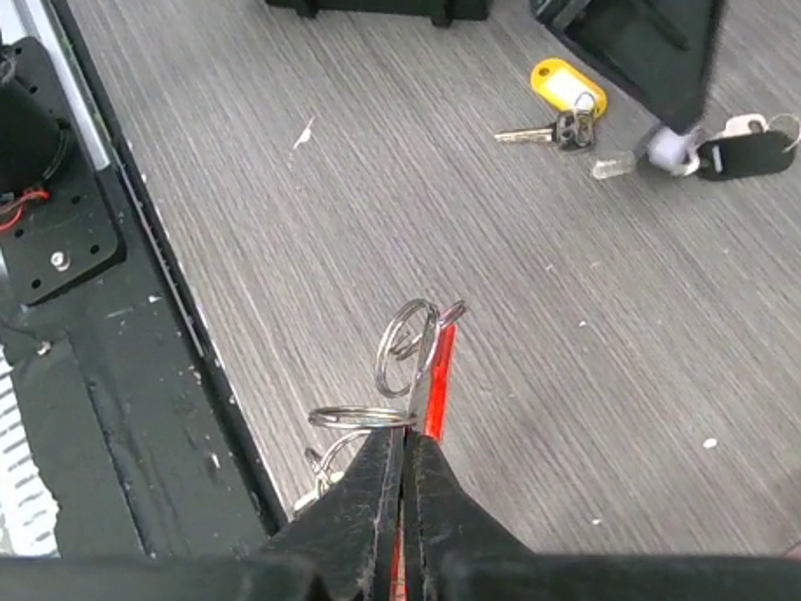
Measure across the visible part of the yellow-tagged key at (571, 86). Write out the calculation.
Actual span ~ 2.3 cm
Edge pixels: (555, 108), (580, 74)
Span in pixels = sqrt((580 - 555)**2 + (108 - 74)**2) = 42 px
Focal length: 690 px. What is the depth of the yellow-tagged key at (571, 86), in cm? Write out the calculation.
Depth = focal length * actual span / span in pixels = 690 * 2.3 / 42 = 37.8 cm
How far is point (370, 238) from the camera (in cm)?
37.1
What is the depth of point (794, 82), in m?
0.350
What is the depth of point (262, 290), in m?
0.375
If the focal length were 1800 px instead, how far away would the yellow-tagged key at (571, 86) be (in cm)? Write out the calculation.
Depth = focal length * actual span / span in pixels = 1800 * 2.3 / 42 = 98.6 cm
